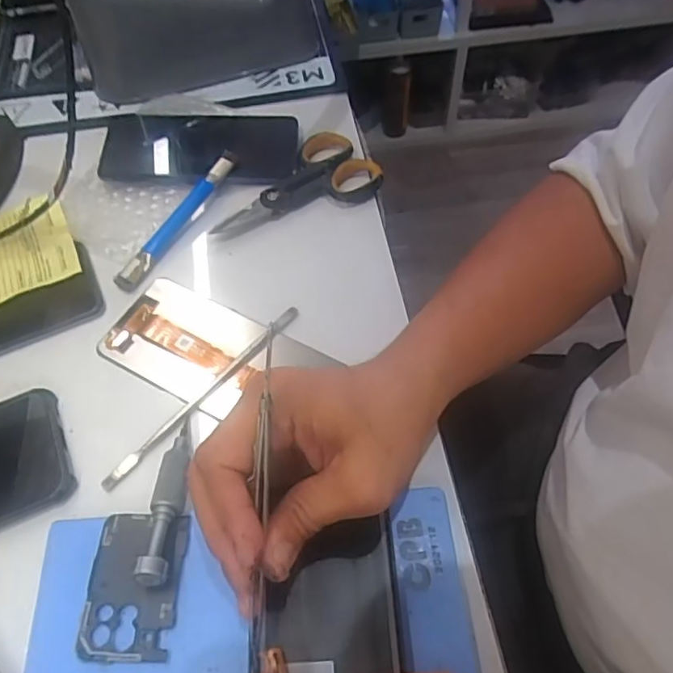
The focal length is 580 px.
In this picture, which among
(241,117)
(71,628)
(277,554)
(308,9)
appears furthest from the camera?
(308,9)

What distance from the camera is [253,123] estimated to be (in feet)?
1.619

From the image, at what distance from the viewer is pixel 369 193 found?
448mm

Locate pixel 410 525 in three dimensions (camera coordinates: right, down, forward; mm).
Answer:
(40, 103, 317)

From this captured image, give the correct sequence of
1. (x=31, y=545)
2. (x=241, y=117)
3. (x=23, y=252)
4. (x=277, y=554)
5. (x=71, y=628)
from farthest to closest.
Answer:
(x=241, y=117)
(x=23, y=252)
(x=31, y=545)
(x=71, y=628)
(x=277, y=554)

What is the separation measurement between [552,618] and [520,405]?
0.576 ft

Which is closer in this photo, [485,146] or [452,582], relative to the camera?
[452,582]

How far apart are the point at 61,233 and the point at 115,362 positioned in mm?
123

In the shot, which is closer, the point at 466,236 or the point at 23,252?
the point at 23,252

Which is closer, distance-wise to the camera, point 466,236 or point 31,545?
point 31,545

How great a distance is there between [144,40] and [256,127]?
15.1 cm

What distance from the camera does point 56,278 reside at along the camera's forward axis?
403 millimetres

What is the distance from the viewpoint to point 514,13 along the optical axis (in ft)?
4.512

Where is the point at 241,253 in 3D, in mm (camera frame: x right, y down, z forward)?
(-70, -62, 430)

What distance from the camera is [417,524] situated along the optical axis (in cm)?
31.7

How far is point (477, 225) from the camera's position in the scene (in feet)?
4.749

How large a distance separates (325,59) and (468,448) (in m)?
0.387

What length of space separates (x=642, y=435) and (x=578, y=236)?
130 mm

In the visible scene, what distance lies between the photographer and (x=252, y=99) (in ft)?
1.702

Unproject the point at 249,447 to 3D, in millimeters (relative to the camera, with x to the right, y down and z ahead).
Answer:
(-39, 50, 258)

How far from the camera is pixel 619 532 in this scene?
340 millimetres

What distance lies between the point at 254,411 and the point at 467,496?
317 millimetres

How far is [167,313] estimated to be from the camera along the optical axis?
1.295ft
